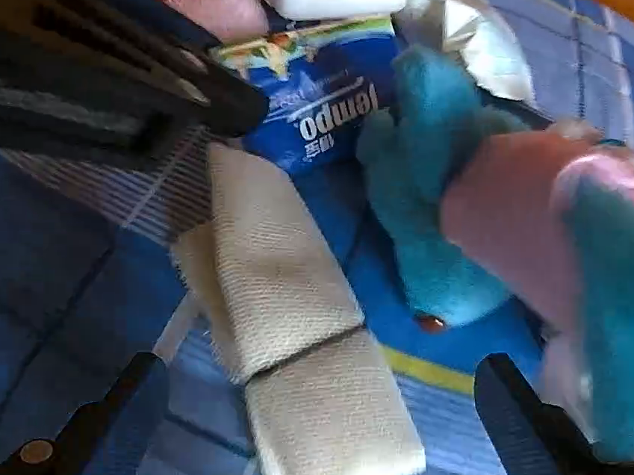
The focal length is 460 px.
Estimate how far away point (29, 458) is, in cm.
6.4
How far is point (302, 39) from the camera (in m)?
0.160
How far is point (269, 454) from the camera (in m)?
0.116
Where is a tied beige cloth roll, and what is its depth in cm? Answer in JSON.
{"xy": [331, 427], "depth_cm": 11.9}
